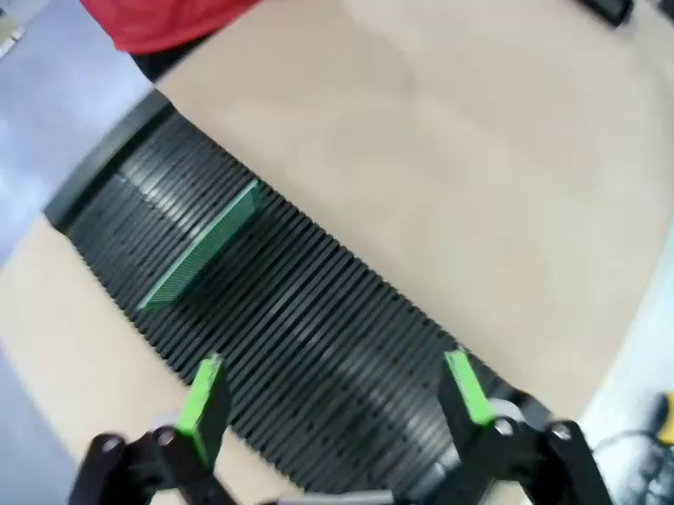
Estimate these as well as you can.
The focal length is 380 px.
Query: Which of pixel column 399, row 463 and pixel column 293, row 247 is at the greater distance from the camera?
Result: pixel column 293, row 247
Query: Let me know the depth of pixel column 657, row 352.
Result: approximately 0.444 m
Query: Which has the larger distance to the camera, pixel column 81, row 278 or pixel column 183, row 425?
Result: pixel column 81, row 278
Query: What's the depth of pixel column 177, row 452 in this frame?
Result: approximately 0.083 m
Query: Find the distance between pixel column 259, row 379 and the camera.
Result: approximately 0.290 m
